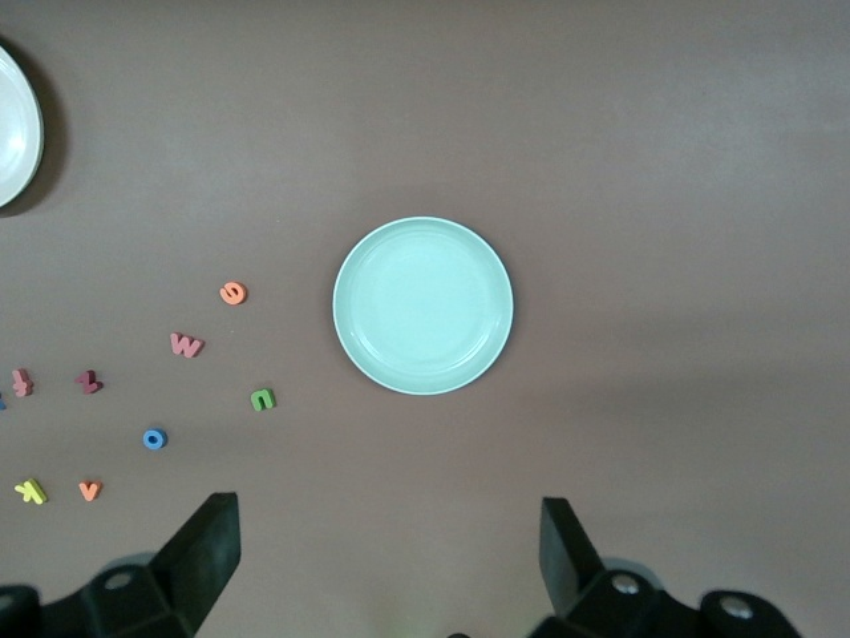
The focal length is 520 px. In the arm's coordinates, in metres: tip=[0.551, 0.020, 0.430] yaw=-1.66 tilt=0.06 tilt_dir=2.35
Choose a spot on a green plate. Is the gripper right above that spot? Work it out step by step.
Green plate: at (421, 306)
Where the gripper would land: (430, 312)
Gap right in the image ≈ -0.010 m
Gap up in the image ≈ 0.007 m
Image right, in the arm's axes = (cos(yaw), sin(yaw)) = (cos(-1.66), sin(-1.66)) = (-0.089, -0.996)
Image up, in the arm's axes = (-sin(yaw), cos(yaw)) = (0.996, -0.089)
Move = gap right × image right + gap up × image up = -0.010 × (-0.089, -0.996) + 0.007 × (0.996, -0.089) = (0.008, 0.009) m
Target = tip + move = (0.551, 0.020) + (0.008, 0.009) = (0.559, 0.029) m
Distance to move = √(0.008² + 0.009²) = 0.012 m
Lined up (within 0.02 m)? 0.012 < 0.02, so yes
